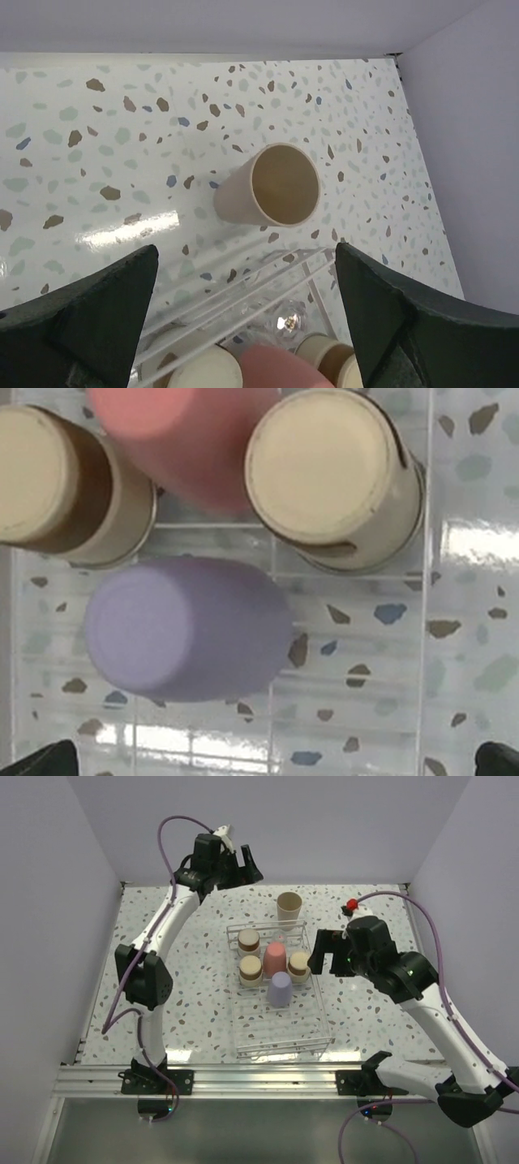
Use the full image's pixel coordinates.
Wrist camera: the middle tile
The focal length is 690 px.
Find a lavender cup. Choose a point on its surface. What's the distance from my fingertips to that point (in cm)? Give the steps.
Where the fingertips would meet: at (274, 761), depth ≈ 14.9 cm
Lavender cup: at (184, 628), depth ≈ 28.0 cm
Forward = object depth - fingertip depth = 28.0 - 14.9 = 13.1 cm
Right of the fingertips ≈ -3.8 cm
Down from the fingertips ≈ -3.8 cm
Distance = sqrt(forward^2 + right^2 + down^2) = sqrt(13.1^2 + (-3.8)^2 + (-3.8)^2) = 14.2 cm
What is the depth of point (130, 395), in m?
0.281
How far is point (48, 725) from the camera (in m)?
0.476
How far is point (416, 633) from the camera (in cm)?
40.5
